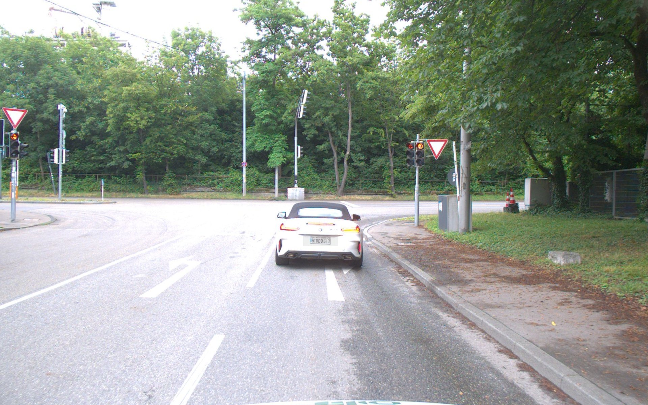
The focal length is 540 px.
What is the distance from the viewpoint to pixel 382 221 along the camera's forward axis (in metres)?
24.0

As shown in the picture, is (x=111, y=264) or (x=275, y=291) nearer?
(x=275, y=291)

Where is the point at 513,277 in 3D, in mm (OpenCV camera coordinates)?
(3136, 1272, 9279)

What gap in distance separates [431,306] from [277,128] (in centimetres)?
4144

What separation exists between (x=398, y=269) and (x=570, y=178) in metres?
19.1

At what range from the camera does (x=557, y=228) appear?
16.5 metres

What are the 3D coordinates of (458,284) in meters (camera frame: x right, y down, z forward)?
(2.07, 1.29, 8.73)

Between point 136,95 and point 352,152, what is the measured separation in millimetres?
18153

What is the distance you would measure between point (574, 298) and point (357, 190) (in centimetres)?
3986

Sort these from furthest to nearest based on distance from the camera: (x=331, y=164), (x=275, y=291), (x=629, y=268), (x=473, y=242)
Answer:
(x=331, y=164), (x=473, y=242), (x=629, y=268), (x=275, y=291)

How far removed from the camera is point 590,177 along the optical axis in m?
23.4

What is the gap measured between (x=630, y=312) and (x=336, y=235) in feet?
18.6

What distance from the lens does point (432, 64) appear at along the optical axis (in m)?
11.2

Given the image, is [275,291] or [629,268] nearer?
[275,291]

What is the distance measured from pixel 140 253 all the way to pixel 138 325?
674 cm

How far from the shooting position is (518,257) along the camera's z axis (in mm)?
11752

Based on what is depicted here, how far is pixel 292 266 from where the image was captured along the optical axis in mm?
11383

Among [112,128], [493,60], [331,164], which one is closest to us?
[493,60]

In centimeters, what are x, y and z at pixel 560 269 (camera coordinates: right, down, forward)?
(420, 122, 989)

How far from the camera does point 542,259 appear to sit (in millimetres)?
10891

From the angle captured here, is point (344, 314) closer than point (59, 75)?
Yes

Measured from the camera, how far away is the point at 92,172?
46884mm

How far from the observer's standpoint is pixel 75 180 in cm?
4656
